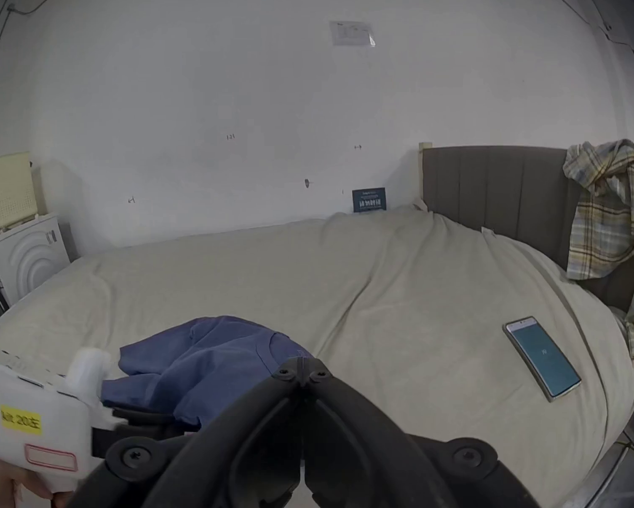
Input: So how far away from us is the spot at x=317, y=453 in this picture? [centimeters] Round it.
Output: 7 centimeters
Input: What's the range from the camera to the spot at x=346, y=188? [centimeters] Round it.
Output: 117 centimeters
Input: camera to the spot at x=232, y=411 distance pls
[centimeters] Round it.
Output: 6 centimeters
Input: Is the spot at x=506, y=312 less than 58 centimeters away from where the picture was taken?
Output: yes
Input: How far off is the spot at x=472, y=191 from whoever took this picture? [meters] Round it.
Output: 0.72 meters
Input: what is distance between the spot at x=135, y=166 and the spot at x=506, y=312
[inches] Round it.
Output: 63 inches
